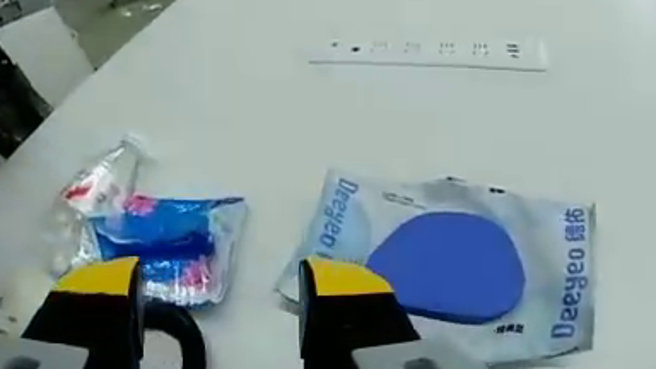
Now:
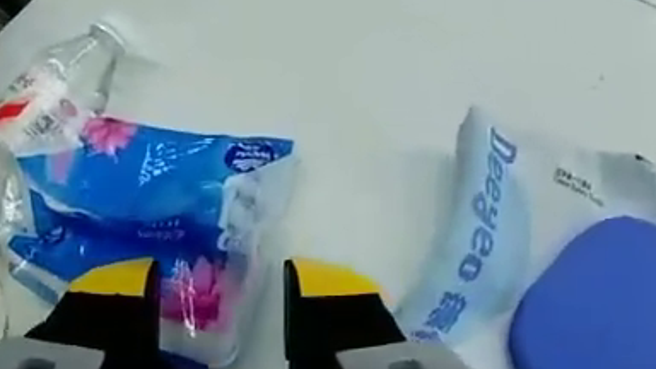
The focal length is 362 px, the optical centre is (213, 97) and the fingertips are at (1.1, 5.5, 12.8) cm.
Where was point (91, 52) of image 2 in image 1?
[122, 155]
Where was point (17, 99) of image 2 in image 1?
[83, 184]
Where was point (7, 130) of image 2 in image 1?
[80, 202]
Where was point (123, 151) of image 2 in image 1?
[150, 213]
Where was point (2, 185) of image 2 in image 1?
[78, 233]
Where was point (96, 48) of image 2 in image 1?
[125, 153]
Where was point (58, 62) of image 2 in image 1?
[106, 162]
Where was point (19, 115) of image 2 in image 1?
[87, 193]
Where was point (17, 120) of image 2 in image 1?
[87, 196]
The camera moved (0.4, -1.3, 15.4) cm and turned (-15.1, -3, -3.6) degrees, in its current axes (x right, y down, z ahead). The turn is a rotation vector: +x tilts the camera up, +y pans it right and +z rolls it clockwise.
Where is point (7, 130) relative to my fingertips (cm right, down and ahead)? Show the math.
In image 1: (80, 202)
Lens distortion: significant, but it mostly cancels in the depth
Corrected for the turn = (80, 202) rotated by (15.1, 3, 3.6) degrees = (103, 95)
Disparity in x = 103 − 7 = 96 px
Pixels from centre = 103 − 213 = -110 px
Depth = (focal length × move right − pixels from centre × move ahead) ÷ disparity = (362 × 0.4 − (-110) × 15.4) ÷ 96 = (144.8 − (-1694)) ÷ 96 = 1838.8 ÷ 96 = 19.2 cm
Right of the camera ≈ -12.4 cm
Down from the camera ≈ 2.0 cm
Offset = (right, down, depth) − fingertips = (-12.4, 2.0, 19.2) − (1.1, 5.5, 12.8) = (-13.5, -3.5, 6.4) cm
Would the fingertips close on that exact spot? no
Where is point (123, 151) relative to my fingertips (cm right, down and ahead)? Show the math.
In image 1: (150, 213)
Lens distortion: small
Corrected for the turn = (150, 213) rotated by (15.1, 3, 3.6) degrees = (168, 110)
Disparity in x = 168 − 123 = 45 px
Pixels from centre = 168 − 213 = -45 px
Depth = (focal length × move right − pixels from centre × move ahead) ÷ disparity = (362 × 0.4 − (-45) × 15.4) ÷ 45 = (144.8 − (-693)) ÷ 45 = 837.8 ÷ 45 = 18.6 cm
Right of the camera ≈ -4.8 cm
Down from the camera ≈ 2.8 cm
Offset = (right, down, depth) − fingertips = (-4.8, 2.8, 18.6) − (1.1, 5.5, 12.8) = (-5.9, -2.7, 5.8) cm
Would the fingertips close on that exact spot? no
